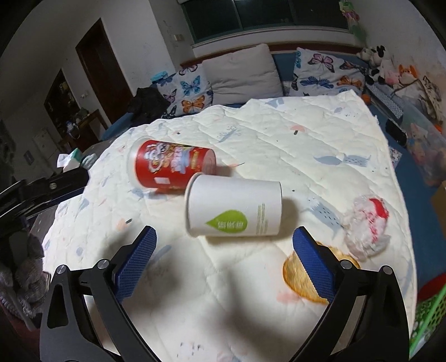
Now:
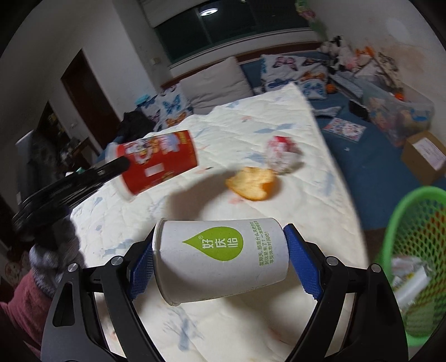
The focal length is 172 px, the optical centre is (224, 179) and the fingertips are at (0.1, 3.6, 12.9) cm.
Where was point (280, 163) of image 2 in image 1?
[368, 250]
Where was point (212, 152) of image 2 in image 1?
[248, 179]
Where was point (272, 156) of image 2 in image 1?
[364, 239]
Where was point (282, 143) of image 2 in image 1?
[381, 218]
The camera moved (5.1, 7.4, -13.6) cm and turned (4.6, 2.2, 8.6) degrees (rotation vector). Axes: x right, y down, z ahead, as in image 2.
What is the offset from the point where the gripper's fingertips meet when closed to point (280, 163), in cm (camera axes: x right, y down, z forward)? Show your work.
Same point in image 1: (368, 250)
Lens distortion: too large to triangulate
Depth ≈ 23.9 cm
Right of the camera ≈ 8.0 cm
Down from the camera ≈ -2.3 cm
From the fingertips = (right, down, depth) - fingertips = (8.0, -2.3, 23.9) - (0.1, 3.6, 12.9) = (7.9, -5.9, 11.0) cm
Between the fingers? no
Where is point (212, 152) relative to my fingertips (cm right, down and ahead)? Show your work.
Same point in image 1: (248, 179)
Lens distortion: small
With the camera's turn undone = (248, 179) rotated by (-4.6, -2.2, -8.6) degrees = (242, 190)
Disparity in y = 190 - 152 = 38 px
Pixels from centre = 190 - 179 = 11 px
Depth = (focal length * move down - pixels from centre * move ahead) / disparity = (172 * 7.4 - 11 * (-13.6)) / 38 = (1272.8 - (-149.6)) / 38 = 1422.4 / 38 = 37.4 cm
Right of the camera ≈ -2.7 cm
Down from the camera ≈ -6.0 cm
From the fingertips = (right, down, depth) - fingertips = (-2.7, -6.0, 37.4) - (0.1, 3.6, 12.9) = (-2.8, -9.6, 24.5) cm
Between the fingers? no
